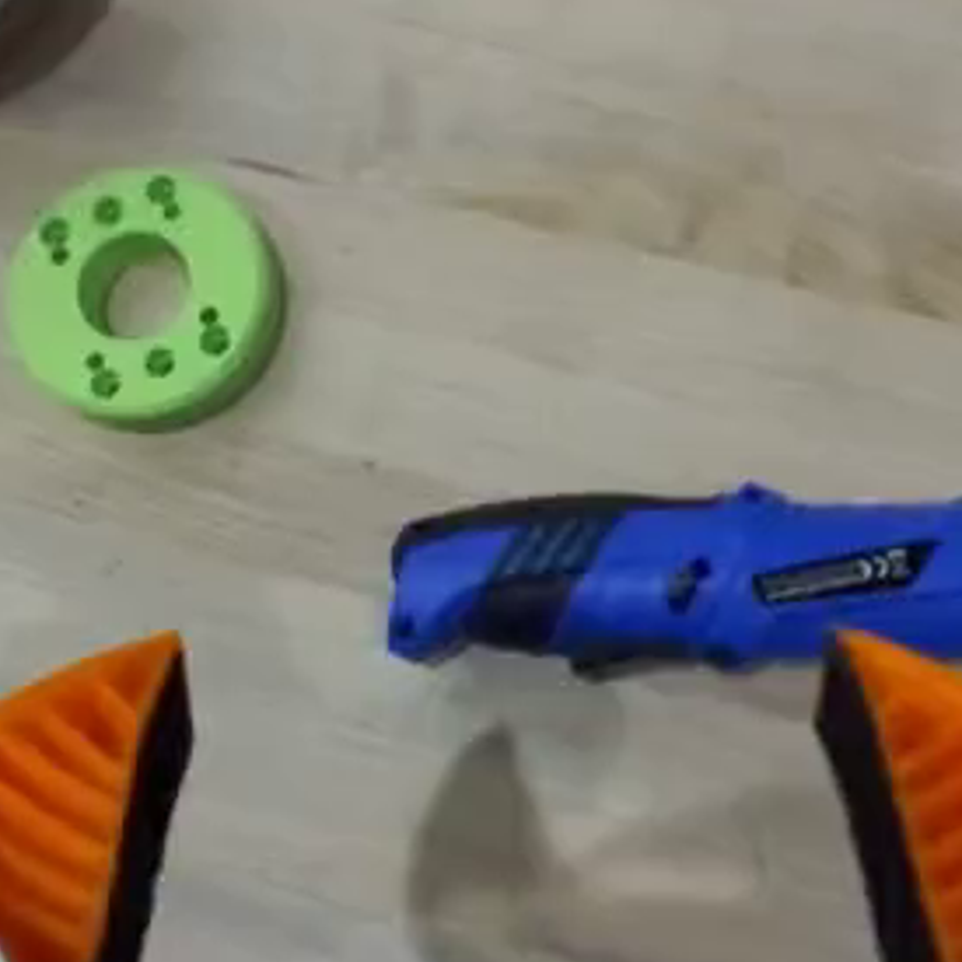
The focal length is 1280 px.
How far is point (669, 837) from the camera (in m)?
0.392
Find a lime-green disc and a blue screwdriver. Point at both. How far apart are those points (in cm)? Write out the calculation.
Lime-green disc: pixel (159, 383), depth ≈ 41.1 cm
Blue screwdriver: pixel (617, 582), depth ≈ 36.7 cm
Offset in the image plane ≈ 15.7 cm
Depth offset = 41.1 - 36.7 = 4.4 cm
Distance = √(offset in the image plane² + depth offset²) = √(15.7² + 4.4²) = 16.3 cm
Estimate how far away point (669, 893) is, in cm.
38.9
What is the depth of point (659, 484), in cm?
41.0
